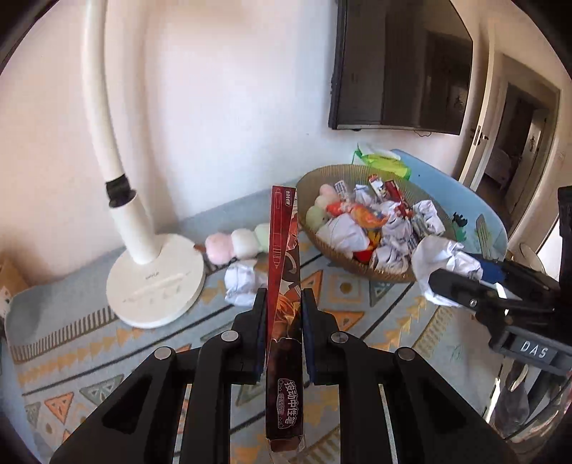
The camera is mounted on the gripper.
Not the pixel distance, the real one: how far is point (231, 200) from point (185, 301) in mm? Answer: 224 mm
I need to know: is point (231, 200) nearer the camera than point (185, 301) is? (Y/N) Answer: N
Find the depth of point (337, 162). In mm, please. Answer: 518 mm
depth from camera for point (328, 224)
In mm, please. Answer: 272 mm
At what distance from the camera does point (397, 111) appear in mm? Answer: 363 mm
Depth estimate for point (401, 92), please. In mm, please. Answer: 335 mm
